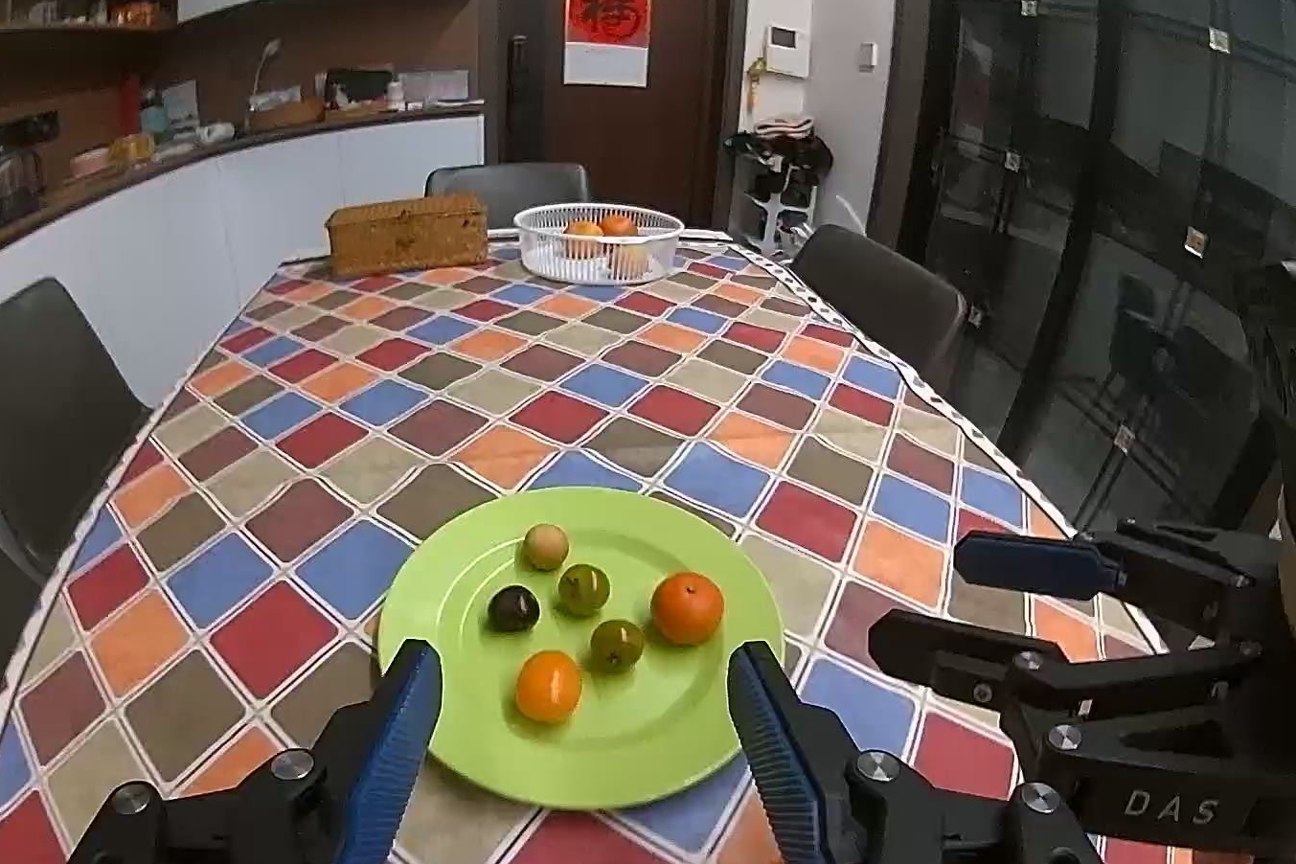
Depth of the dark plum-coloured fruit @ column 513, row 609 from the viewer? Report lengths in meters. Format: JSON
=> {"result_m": 0.309}
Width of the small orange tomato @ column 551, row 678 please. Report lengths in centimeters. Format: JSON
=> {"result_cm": 3.1}
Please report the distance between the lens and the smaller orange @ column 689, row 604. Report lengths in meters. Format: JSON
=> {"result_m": 0.304}
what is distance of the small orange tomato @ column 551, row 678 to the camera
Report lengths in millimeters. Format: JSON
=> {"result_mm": 269}
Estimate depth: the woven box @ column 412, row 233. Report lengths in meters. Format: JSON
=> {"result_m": 0.816}
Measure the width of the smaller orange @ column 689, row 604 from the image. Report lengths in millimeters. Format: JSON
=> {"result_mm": 40}
